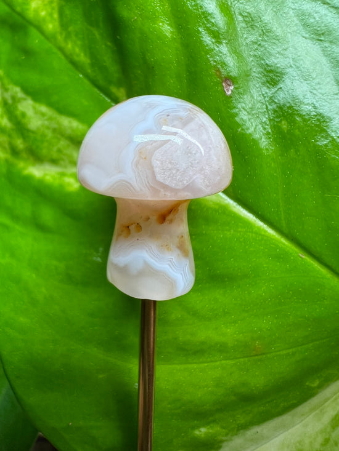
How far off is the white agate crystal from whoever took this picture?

7.5 cm.

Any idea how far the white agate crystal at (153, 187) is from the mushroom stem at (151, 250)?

1.0 cm.

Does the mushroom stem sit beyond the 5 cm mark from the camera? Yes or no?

Yes.

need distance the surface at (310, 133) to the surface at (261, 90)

0.8 cm.

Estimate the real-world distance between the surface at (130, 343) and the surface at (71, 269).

1.2 cm.

